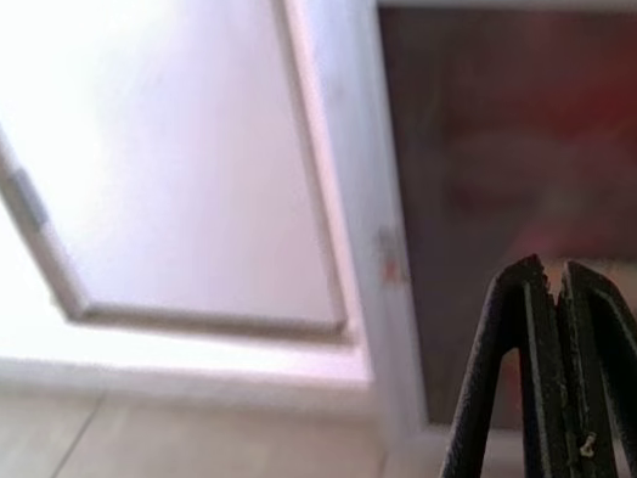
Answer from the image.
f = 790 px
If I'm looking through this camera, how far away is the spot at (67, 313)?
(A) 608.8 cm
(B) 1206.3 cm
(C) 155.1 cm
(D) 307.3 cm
C
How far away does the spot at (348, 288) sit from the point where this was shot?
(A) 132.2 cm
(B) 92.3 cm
A
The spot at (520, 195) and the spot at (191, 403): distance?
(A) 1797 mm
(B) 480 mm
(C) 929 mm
C
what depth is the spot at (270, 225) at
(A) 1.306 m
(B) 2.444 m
A
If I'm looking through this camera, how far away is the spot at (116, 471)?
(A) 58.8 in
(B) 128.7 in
A
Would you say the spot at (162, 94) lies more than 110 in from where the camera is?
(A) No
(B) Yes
A
